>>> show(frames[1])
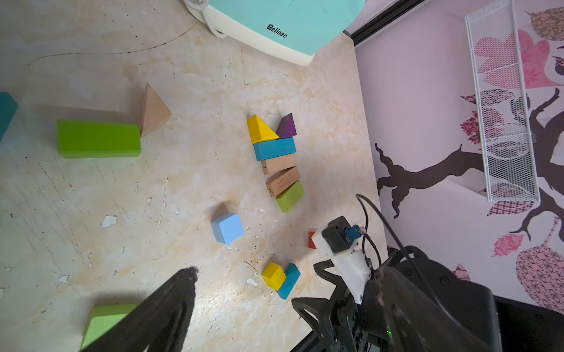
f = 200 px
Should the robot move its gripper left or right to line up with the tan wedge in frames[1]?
left
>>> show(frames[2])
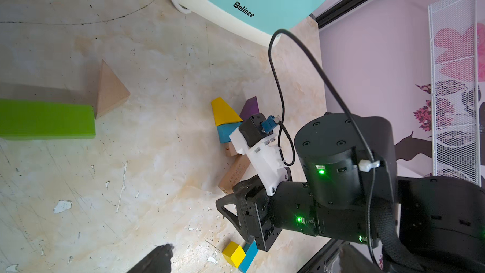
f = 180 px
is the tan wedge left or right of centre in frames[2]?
left
